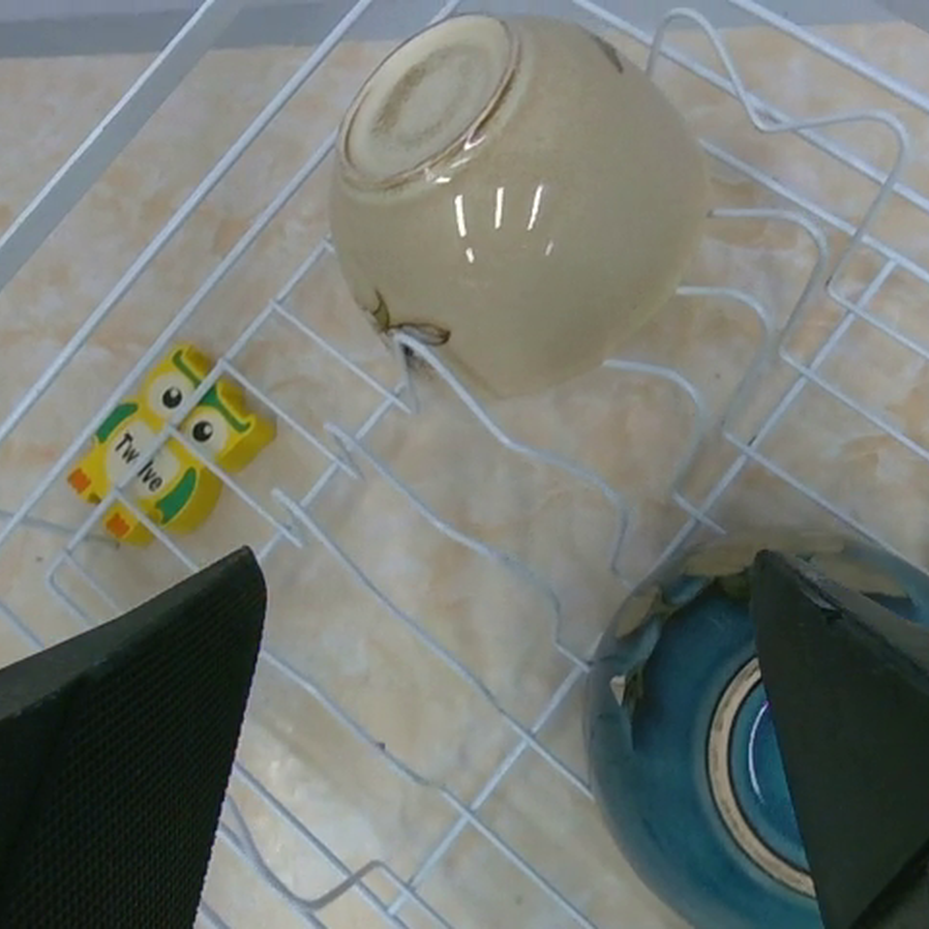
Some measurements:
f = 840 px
Where is the beige bowl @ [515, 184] left-right relative to the gripper fingers, and how far? Answer in millimetres.
right: 2 mm

If I wanted my jaws lined up with the yellow owl toy, how far would I slide sideways? Answer in millimetres.
left: 125 mm

Along the approach vector, what's the offset from the TCP to the yellow owl toy? Answer in millimetres.
123 mm

